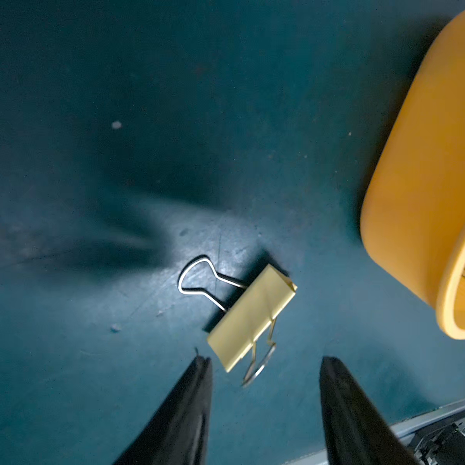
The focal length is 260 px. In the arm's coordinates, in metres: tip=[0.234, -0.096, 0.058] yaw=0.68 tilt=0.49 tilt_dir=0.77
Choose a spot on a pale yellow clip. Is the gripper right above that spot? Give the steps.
Pale yellow clip: at (251, 316)
Where the gripper would land: (222, 291)
Offset right in the picture ≈ 0.011 m
Offset up in the picture ≈ -0.010 m
Picture right, in the arm's axes = (cos(yaw), sin(yaw)) = (cos(0.68), sin(0.68)) = (0.778, 0.629)
Picture up, in the arm's axes = (-sin(yaw), cos(yaw)) = (-0.629, 0.778)
Move = offset right × picture right + offset up × picture up = 0.011 × (0.778, 0.629) + (-0.010) × (-0.629, 0.778) = (0.015, -0.001) m
Target = tip + move = (0.234, -0.096) + (0.015, -0.001) = (0.249, -0.097) m
Distance to move = √(0.015² + (-0.001)²) = 0.015 m
Lined up (within 0.02 m)? 0.015 < 0.02, so yes
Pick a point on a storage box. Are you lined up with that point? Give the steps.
Storage box: at (418, 169)
Where the gripper would land: (222, 291)
Offset right in the picture ≈ 0.086 m
Offset up in the picture ≈ 0.058 m
Picture right, in the arm's axes = (cos(yaw), sin(yaw)) = (cos(0.68), sin(0.68)) = (0.778, 0.629)
Picture up, in the arm's axes = (-sin(yaw), cos(yaw)) = (-0.629, 0.778)
Move = offset right × picture right + offset up × picture up = 0.086 × (0.778, 0.629) + 0.058 × (-0.629, 0.778) = (0.030, 0.099) m
Target = tip + move = (0.234, -0.096) + (0.030, 0.099) = (0.264, 0.003) m
Distance to move = √(0.030² + 0.099²) = 0.103 m
Lined up (within 0.02 m)? 0.103 ≥ 0.02, so no
